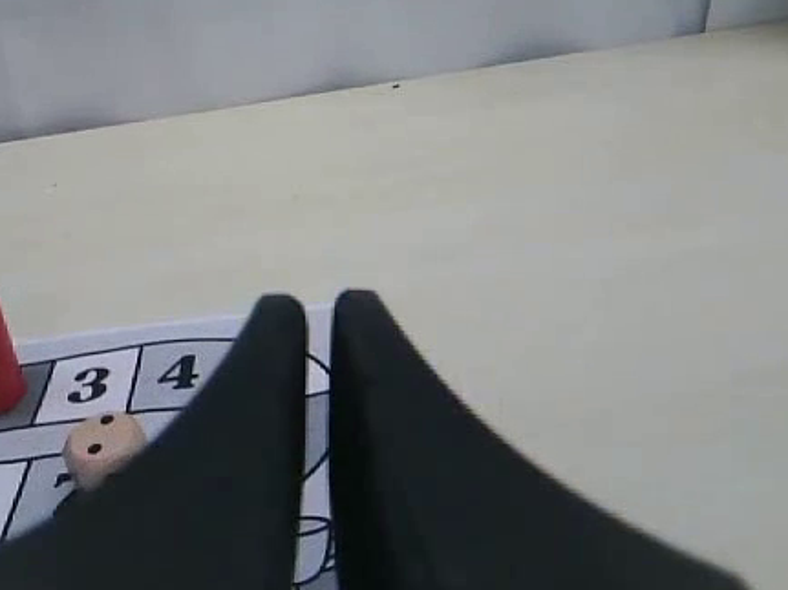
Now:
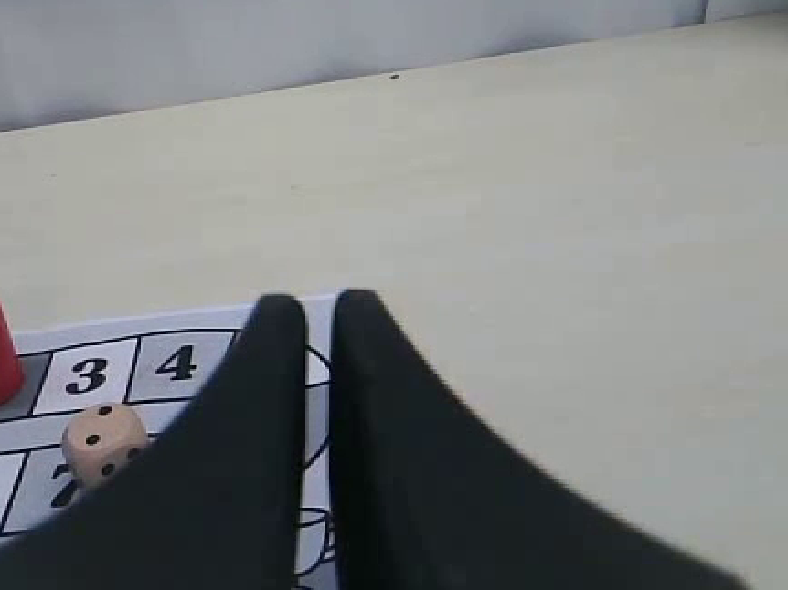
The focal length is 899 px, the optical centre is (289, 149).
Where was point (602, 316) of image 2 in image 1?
[605, 325]
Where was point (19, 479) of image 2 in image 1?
[21, 488]
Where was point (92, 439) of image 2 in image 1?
[94, 448]
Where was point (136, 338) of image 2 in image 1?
[137, 348]
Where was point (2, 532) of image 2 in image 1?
[4, 540]
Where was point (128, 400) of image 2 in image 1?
[130, 409]
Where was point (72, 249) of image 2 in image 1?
[74, 258]
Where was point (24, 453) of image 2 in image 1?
[26, 462]
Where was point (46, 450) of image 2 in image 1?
[48, 459]
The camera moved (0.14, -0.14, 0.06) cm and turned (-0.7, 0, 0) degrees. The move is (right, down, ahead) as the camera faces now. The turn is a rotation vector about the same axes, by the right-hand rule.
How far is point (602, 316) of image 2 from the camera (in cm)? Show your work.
Match in image 1: (605, 325)
Lens distortion: small
Without the rotation = (605, 325) rotated by (0.7, 0, 0) degrees = (604, 314)
Shift in x = 604 - 602 = 2 px, too small to triangulate
Estimated depth ≈ 43.6 cm
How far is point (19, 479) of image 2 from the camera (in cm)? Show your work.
Match in image 1: (21, 488)
Lens distortion: small
Without the rotation = (21, 488) rotated by (0.7, 0, 0) degrees = (22, 476)
Shift in x = 22 - 19 = 3 px, too small to triangulate
Estimated depth ≈ 38.4 cm
